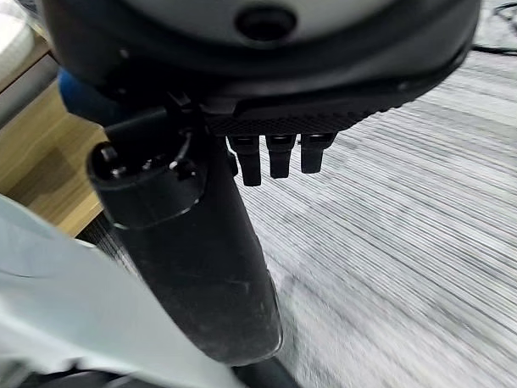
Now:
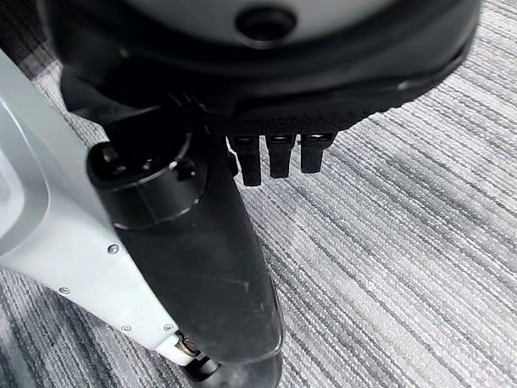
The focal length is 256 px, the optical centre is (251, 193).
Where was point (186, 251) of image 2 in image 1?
on the gripper
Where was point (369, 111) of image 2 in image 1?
on the gripper
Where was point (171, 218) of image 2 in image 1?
on the gripper
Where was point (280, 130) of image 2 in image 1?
on the gripper
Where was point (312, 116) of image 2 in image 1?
on the gripper
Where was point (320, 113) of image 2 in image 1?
on the gripper
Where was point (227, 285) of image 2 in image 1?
on the gripper
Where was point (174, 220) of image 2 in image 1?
on the gripper
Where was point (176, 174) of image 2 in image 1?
on the gripper
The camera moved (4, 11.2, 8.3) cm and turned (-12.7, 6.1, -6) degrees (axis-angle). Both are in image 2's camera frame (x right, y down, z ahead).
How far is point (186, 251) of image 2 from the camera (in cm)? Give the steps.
In image 1: it moves with the camera, so can't triangulate
Estimated depth ≈ 6.8 cm
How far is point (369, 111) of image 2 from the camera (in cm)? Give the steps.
In image 1: it moves with the camera, so can't triangulate
Estimated depth ≈ 6.0 cm
